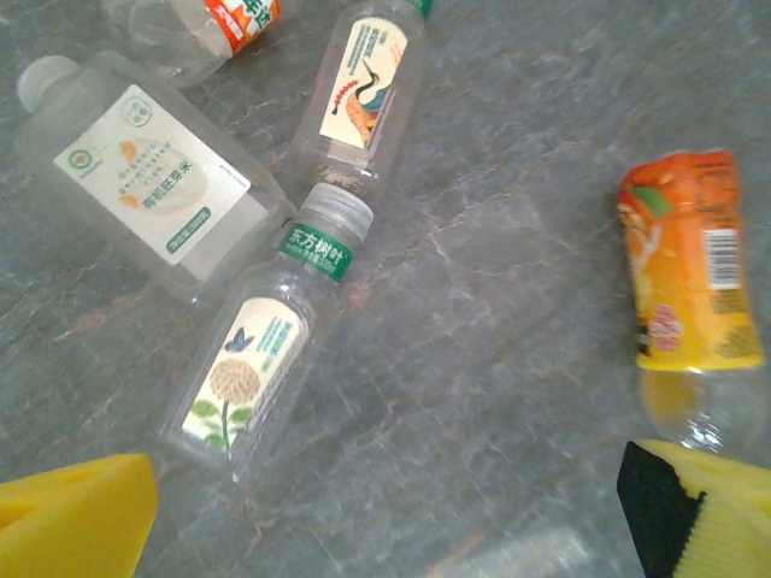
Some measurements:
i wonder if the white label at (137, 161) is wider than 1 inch Yes
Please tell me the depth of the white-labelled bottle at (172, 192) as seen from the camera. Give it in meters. About 0.250 meters
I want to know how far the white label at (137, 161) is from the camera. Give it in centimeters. About 25.1 centimeters
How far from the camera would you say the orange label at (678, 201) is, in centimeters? About 26.6 centimeters
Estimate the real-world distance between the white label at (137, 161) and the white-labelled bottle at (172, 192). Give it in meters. About 0.025 meters
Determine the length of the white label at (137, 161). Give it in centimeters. About 8.5 centimeters
